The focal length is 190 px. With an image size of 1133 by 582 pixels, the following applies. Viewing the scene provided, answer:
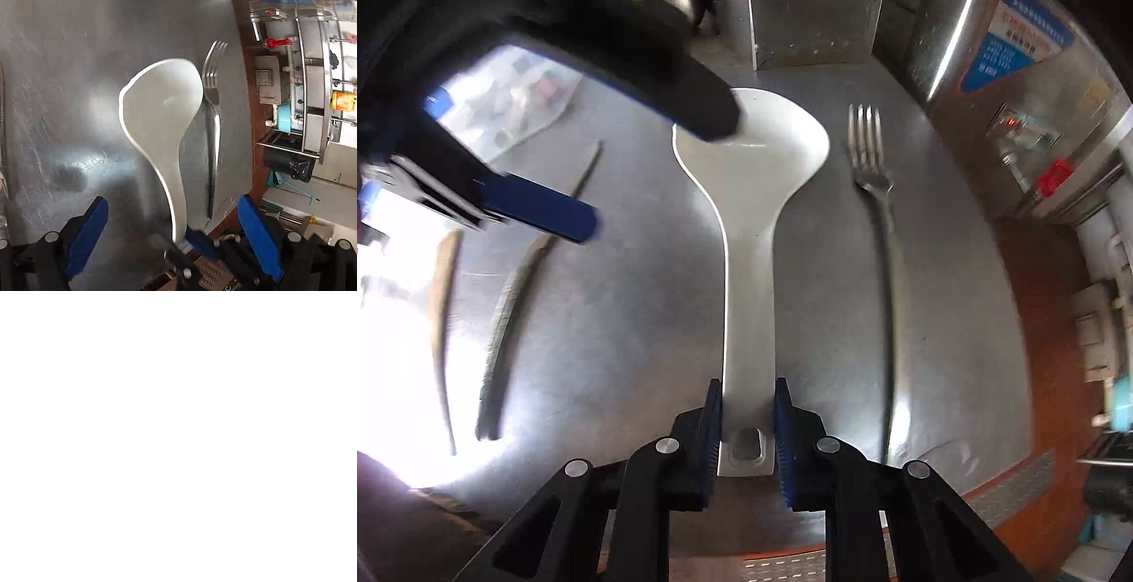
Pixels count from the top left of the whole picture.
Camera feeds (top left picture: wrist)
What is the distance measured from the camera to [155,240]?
203 millimetres

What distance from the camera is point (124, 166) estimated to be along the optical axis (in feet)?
0.538

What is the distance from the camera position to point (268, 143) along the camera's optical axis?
1.964 metres

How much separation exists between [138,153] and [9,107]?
11.7 cm

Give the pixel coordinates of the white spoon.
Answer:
[160,108]

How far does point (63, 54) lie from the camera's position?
11.1cm

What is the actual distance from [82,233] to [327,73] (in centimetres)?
177.9

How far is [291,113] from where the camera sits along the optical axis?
1.791m

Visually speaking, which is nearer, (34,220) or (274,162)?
(34,220)

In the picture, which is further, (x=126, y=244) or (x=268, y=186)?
(x=268, y=186)

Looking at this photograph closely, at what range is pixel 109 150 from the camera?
153 millimetres

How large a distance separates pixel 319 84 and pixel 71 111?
178.1 cm

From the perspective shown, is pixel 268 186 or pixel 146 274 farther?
pixel 268 186

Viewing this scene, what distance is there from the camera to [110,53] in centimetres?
13.5

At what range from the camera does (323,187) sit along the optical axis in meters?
2.227

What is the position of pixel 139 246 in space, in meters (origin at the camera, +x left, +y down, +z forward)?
(0.042, 0.110, 0.189)

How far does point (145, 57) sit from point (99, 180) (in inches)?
4.44

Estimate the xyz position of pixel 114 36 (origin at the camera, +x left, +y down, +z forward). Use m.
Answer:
(0.051, -0.088, 0.133)
